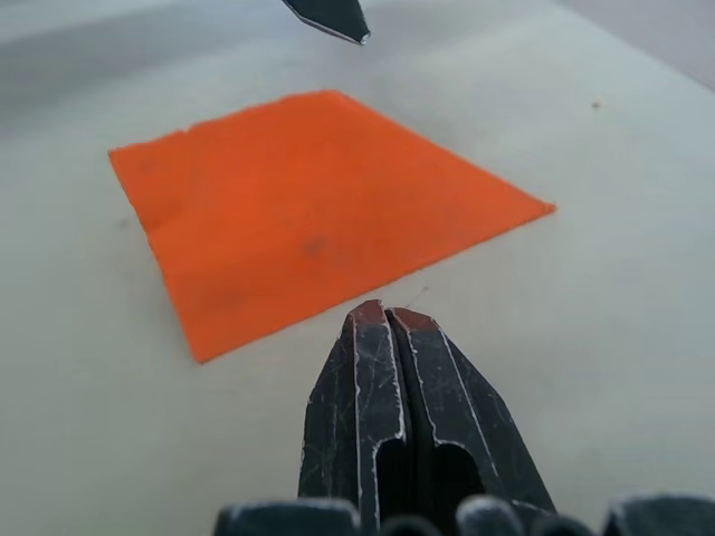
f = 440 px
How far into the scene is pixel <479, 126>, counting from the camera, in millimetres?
199mm
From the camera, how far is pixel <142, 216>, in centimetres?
16.6cm
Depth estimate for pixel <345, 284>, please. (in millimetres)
151mm
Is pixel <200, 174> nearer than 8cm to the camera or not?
No
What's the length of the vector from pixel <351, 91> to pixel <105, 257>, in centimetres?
13.4cm
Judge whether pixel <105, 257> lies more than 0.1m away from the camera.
Yes
